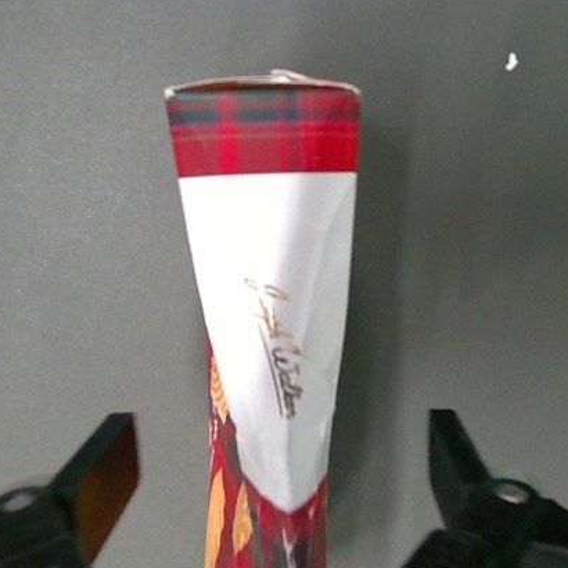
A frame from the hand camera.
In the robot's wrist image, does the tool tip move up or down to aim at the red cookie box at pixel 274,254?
up

